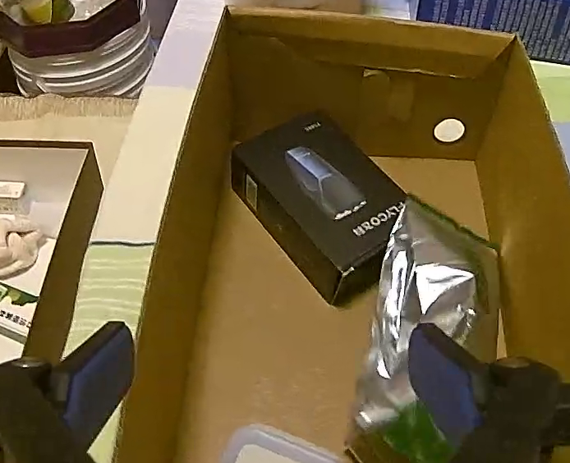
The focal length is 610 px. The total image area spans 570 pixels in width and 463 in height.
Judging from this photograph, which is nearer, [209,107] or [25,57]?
[209,107]

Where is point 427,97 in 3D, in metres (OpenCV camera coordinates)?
(0.106, -0.099, 0.439)

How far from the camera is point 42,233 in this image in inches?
28.42

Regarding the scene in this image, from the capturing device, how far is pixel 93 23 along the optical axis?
1.013 m

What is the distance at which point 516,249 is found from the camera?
386 millimetres

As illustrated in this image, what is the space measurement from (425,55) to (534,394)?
1.174ft

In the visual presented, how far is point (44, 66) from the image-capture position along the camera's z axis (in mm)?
1047

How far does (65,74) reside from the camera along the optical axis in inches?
41.48

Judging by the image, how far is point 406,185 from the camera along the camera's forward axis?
0.471 metres

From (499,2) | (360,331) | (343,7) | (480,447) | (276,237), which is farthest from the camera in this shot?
(343,7)

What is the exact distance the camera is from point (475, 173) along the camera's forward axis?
48.0 centimetres

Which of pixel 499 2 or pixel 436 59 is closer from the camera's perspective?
pixel 436 59

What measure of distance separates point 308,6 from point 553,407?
1.818 ft

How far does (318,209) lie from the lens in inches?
15.70

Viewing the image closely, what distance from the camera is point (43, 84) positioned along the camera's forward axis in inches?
41.71

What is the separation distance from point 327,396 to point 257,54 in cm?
23.9

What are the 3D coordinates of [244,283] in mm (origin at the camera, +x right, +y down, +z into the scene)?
(-27, 35, 411)

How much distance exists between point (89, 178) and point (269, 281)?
1.285 feet

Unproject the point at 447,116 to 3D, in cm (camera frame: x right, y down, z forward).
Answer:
(12.5, -8.7, 45.3)

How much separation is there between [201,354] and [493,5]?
425mm

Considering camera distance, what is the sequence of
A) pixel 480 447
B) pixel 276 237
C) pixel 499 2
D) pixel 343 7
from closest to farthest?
pixel 480 447
pixel 276 237
pixel 499 2
pixel 343 7

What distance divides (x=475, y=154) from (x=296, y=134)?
153 mm

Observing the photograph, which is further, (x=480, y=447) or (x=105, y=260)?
(x=105, y=260)
